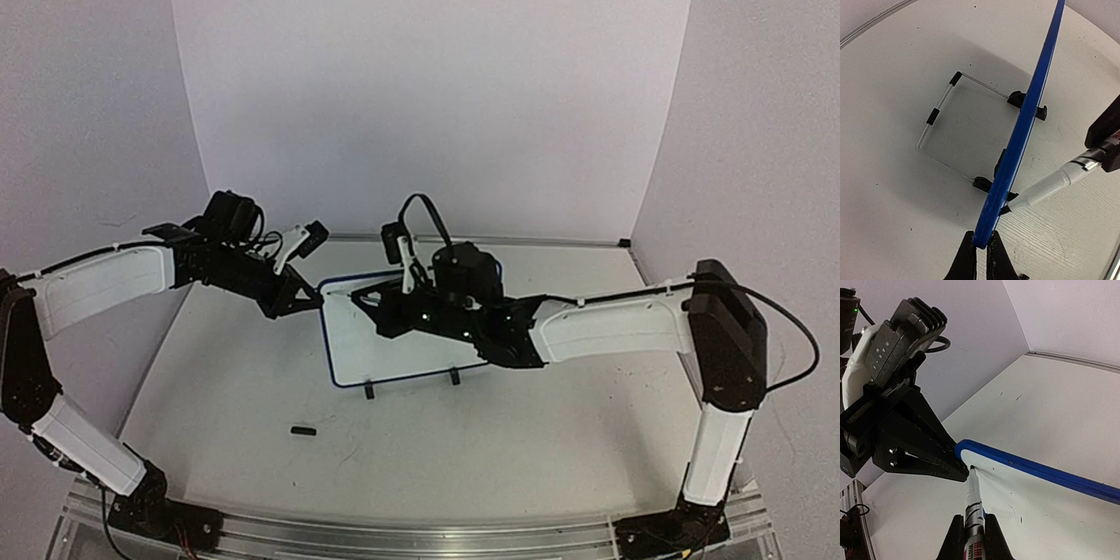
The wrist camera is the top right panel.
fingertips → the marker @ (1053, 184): 4.5 cm.
